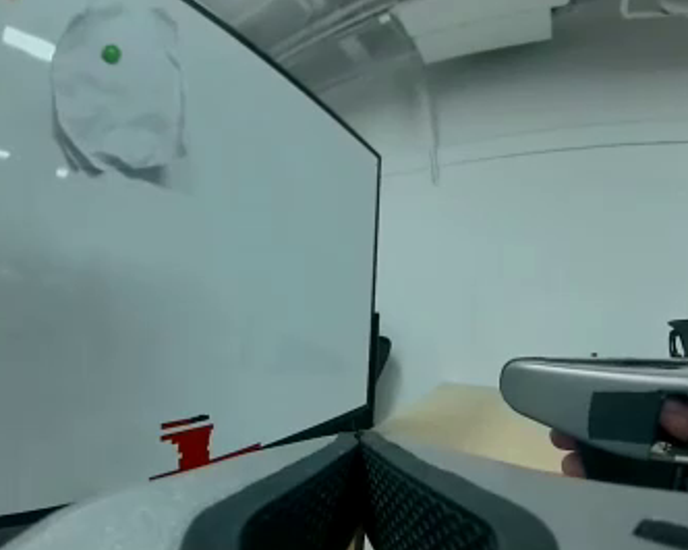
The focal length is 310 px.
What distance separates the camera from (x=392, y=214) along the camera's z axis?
2101mm

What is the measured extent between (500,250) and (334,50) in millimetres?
2018

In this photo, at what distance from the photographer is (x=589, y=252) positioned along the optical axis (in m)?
1.414

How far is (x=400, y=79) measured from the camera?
2.183 m

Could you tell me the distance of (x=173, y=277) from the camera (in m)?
0.500

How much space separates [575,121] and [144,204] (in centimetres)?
212.3

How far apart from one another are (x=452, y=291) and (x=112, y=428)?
1.752 m

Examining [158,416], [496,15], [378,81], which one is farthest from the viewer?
[378,81]

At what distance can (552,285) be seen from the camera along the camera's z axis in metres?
1.511

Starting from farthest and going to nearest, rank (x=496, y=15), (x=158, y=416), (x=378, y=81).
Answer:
(x=378, y=81), (x=496, y=15), (x=158, y=416)

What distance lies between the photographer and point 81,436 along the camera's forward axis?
353mm

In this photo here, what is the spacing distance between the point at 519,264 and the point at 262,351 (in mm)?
1519

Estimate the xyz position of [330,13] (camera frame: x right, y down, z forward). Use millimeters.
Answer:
(-98, -1875, 1866)

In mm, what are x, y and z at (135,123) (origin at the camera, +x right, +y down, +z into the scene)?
(-329, -240, 415)

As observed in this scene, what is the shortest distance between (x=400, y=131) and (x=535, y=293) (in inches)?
56.22

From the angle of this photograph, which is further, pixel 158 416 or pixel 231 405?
pixel 231 405

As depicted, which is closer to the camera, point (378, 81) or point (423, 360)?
point (423, 360)

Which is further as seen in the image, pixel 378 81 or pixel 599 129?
pixel 378 81

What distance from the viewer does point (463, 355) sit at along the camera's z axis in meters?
1.736

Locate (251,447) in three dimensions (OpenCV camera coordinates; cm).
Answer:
(-20.5, 38.2, 62.9)

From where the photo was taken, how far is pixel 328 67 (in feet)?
7.961

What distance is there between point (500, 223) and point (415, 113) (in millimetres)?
1025

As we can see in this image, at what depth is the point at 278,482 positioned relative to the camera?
0.230 ft
